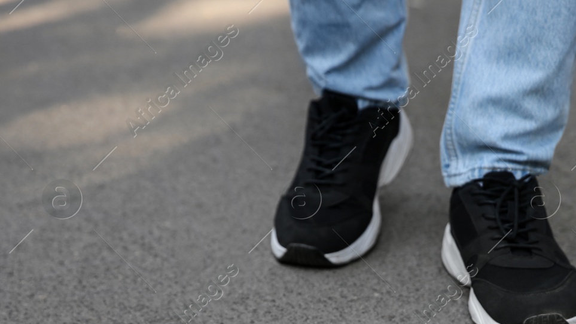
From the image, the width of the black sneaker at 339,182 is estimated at 3.5in.
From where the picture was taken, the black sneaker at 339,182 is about 43.0in away.
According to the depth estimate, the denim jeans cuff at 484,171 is 40.9in from the camera.
